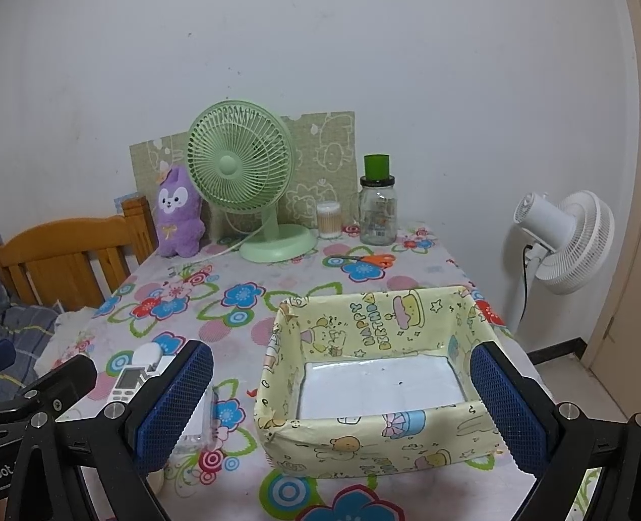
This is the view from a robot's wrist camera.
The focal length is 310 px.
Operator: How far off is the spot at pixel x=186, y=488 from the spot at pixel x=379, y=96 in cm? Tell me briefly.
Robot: approx 77.9 centimeters
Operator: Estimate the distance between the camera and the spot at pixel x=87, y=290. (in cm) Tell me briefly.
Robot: About 82.7 centimeters from the camera.
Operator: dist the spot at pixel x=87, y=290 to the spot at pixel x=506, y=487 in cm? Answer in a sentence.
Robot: That's roughly 114.9 centimeters.
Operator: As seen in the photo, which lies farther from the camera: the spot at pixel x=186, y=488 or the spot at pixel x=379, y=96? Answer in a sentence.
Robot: The spot at pixel x=379, y=96 is more distant.
